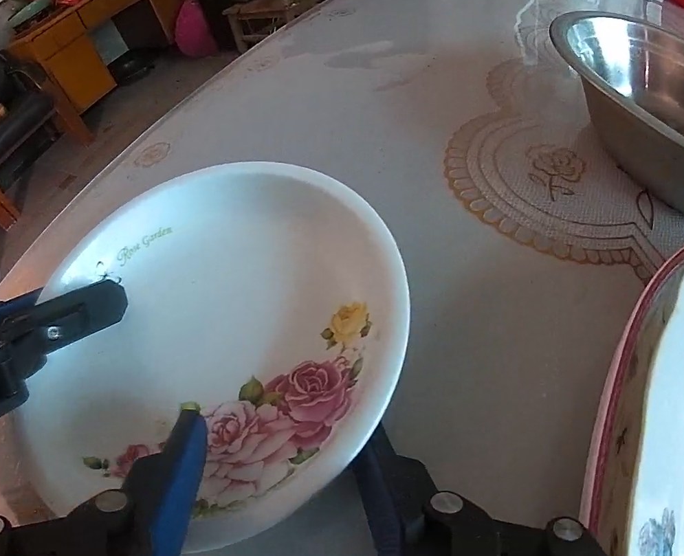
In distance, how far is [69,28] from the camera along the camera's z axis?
1.691 metres

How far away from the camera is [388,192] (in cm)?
18.8

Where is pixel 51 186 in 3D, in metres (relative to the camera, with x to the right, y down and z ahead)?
(-1.498, -0.516, 1.799)

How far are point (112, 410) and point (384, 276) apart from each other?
0.108 m

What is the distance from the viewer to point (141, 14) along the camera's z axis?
2.166m

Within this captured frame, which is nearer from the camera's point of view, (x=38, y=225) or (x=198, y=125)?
(x=198, y=125)

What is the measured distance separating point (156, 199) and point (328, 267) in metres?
0.079

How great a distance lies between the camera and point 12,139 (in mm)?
1646

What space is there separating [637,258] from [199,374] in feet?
0.605

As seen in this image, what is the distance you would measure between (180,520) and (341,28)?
0.365 m

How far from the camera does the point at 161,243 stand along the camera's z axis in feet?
0.538

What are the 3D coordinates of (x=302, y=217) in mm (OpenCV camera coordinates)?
(-15, -23, 158)

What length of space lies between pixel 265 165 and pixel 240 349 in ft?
0.242

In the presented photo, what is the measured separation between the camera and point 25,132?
1707 millimetres

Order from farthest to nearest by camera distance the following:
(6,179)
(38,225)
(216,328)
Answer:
(6,179) > (38,225) > (216,328)

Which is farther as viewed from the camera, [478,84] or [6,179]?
[6,179]

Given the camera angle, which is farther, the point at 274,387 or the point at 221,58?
the point at 221,58

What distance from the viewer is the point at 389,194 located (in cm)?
18.7

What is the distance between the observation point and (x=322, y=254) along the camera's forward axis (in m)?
0.153

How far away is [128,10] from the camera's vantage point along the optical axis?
7.062ft

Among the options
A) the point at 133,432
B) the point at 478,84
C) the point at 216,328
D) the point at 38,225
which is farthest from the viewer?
the point at 38,225

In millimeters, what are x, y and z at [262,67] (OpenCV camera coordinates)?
(-56, -163, 293)

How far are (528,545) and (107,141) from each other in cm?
239.3
